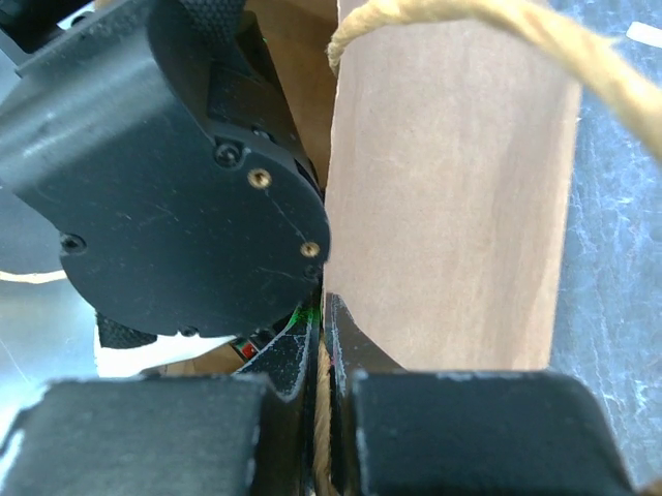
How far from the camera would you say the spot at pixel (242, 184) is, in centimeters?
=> Its depth is about 7.7 centimeters.
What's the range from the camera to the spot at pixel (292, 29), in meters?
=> It's 0.450 meters away.
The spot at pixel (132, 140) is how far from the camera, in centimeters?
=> 6.9 centimeters.
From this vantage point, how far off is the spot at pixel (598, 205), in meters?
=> I'd say 0.400 meters.
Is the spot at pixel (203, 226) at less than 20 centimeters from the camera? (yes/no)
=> yes
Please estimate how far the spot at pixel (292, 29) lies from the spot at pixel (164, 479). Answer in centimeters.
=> That's roughly 49.6 centimeters.
